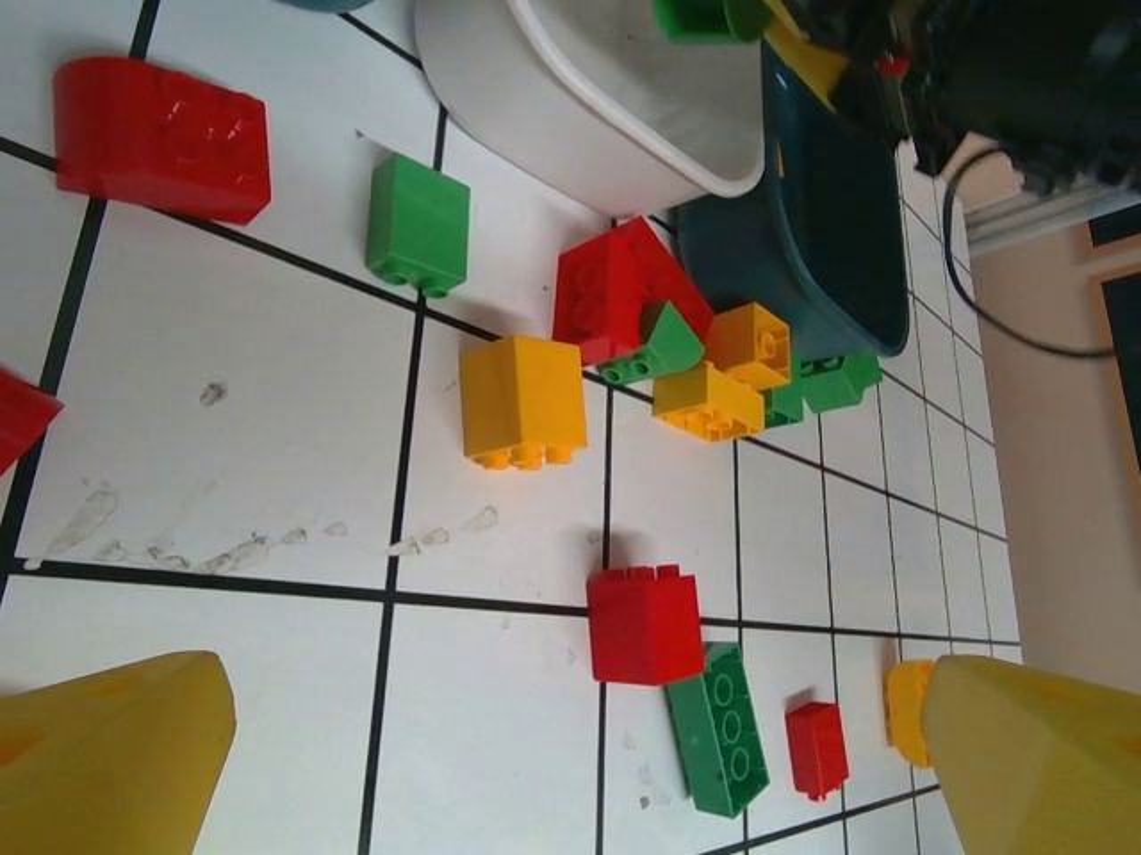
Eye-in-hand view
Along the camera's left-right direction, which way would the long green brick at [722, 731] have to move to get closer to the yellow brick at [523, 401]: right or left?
Left

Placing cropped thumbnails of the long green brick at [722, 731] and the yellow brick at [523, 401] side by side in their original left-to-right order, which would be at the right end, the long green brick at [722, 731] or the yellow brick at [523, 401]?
The long green brick

